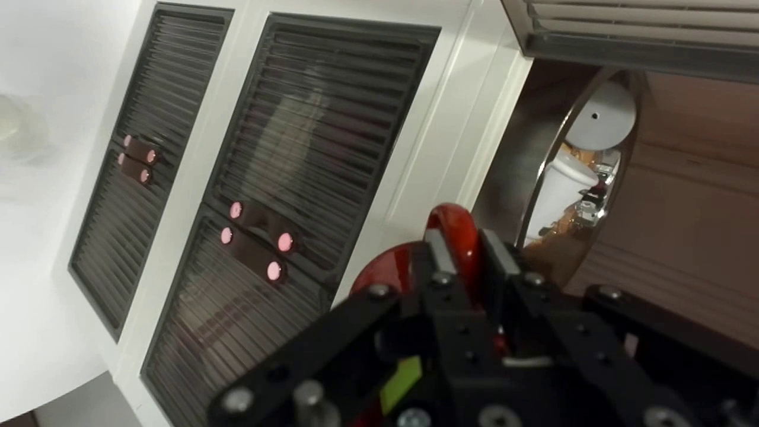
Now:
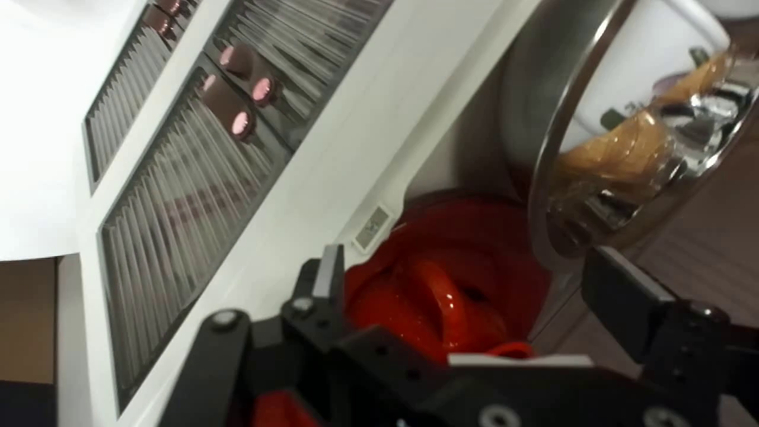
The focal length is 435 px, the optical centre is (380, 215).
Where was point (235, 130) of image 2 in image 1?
[271, 277]
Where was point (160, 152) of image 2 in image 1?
[185, 291]
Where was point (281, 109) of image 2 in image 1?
[306, 254]
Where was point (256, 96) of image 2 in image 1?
[282, 247]
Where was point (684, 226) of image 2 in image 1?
[601, 238]
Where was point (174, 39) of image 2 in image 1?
[160, 186]
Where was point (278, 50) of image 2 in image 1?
[284, 204]
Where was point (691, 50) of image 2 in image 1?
[579, 191]
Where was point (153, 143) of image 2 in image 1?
[177, 288]
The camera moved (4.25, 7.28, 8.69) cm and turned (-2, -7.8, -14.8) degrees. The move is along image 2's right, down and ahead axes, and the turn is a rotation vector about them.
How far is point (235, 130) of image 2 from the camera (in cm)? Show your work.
Match in image 1: (271, 277)
Lens distortion: small
Corrected for the turn = (271, 277) rotated by (2, 7.8, 14.8) degrees = (322, 239)
Parallax in y = 239 - 130 = 109 px
Pixels from centre = 239 - 215 = 24 px
Depth = (focal length · move down - pixels from centre · move ahead) / parallax = (435 · 7.28 - 24 · 8.69) / 109 = (3166.8 - 208.56) / 109 = 2958.24 / 109 = 27.1 cm
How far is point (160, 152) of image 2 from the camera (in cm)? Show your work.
Match in image 1: (185, 291)
Lens distortion: small
Corrected for the turn = (185, 291) rotated by (2, 7.8, 14.8) degrees = (242, 230)
Parallax in x = 242 - 160 = 82 px
Pixels from centre = 242 - 380 = -138 px
Depth = (focal length · move right - pixels from centre · move ahead) / parallax = (435 · 4.25 - (-138) · 8.69) / 82 = (1848.75 - (-1199.22)) / 82 = 3047.97 / 82 = 37.2 cm
